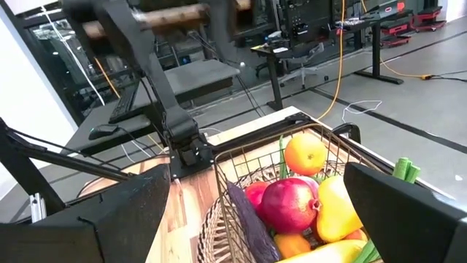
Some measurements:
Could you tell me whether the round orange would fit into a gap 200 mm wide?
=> Yes
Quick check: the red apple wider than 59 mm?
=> Yes
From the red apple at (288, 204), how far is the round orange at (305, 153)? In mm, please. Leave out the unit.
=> 121
